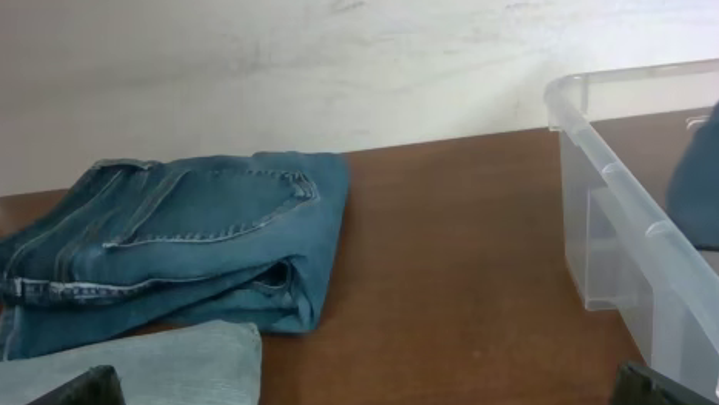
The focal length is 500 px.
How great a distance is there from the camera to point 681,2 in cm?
53.9

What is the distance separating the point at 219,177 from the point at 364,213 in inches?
5.75

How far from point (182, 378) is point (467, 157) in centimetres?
39.6

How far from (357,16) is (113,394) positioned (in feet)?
1.730

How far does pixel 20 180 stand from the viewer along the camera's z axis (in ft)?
2.175

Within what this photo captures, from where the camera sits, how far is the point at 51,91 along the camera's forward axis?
0.605 metres

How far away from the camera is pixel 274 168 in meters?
0.499

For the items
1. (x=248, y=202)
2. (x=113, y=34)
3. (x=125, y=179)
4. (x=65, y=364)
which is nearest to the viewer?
(x=65, y=364)

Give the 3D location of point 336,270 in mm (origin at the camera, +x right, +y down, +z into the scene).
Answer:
(-19, 57, 418)

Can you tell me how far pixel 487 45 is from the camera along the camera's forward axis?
0.569 meters

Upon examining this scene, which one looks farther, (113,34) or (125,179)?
(113,34)

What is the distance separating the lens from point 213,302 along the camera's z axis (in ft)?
1.213

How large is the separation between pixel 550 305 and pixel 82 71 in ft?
1.862

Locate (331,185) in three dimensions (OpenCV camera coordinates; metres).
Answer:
(-0.026, -0.016, 0.483)

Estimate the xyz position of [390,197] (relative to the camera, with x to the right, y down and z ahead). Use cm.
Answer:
(3.2, -0.4, 51.3)

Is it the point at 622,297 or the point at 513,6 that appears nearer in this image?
the point at 622,297

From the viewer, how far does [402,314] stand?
35.8 centimetres

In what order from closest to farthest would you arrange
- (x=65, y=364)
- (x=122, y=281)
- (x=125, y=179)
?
(x=65, y=364) → (x=122, y=281) → (x=125, y=179)

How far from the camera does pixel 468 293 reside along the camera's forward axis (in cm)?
36.7

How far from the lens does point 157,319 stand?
1.231 feet

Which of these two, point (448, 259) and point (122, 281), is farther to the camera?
point (448, 259)

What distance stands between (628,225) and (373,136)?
441mm

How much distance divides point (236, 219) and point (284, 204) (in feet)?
0.139
